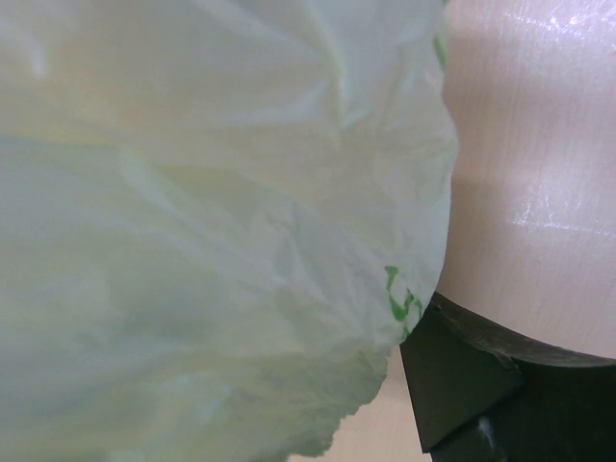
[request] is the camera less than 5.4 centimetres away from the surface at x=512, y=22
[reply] No
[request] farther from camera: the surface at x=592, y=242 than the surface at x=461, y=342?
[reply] Yes
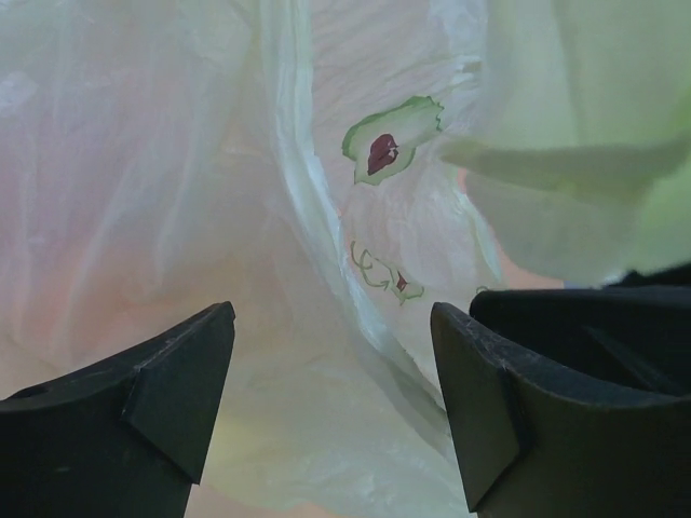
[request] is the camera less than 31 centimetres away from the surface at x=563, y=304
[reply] Yes
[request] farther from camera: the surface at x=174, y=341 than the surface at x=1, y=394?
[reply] No
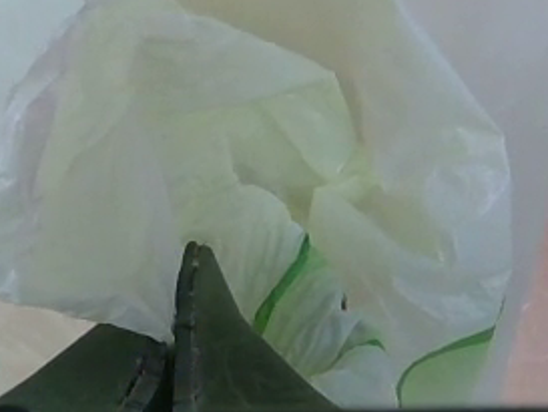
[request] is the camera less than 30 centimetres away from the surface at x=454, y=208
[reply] Yes
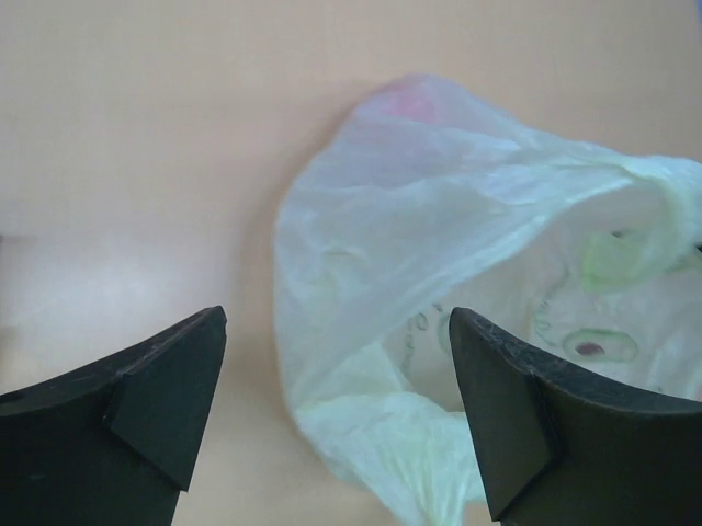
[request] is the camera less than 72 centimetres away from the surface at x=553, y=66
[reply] Yes
